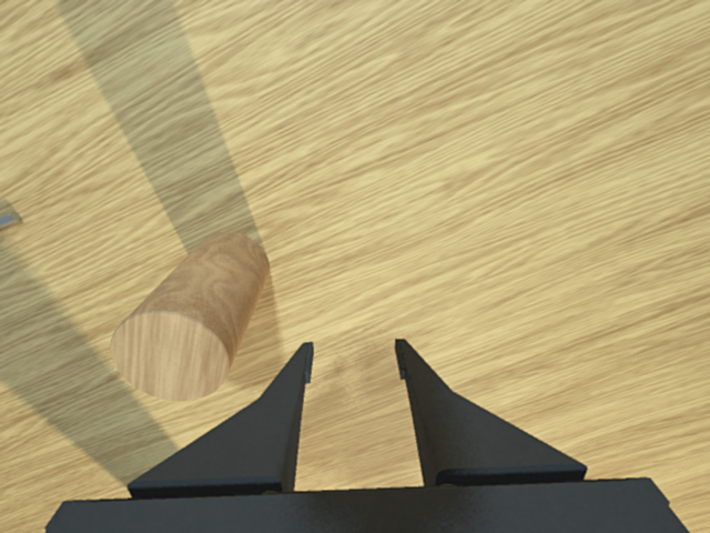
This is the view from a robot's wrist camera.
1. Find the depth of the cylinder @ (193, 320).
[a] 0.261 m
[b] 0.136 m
b
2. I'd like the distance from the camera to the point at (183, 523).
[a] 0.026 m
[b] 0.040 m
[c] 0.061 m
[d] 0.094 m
c
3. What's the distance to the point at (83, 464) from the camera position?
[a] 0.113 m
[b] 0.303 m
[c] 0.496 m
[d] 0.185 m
b
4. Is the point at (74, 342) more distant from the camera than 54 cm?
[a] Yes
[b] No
b
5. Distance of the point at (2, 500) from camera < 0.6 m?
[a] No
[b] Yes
b
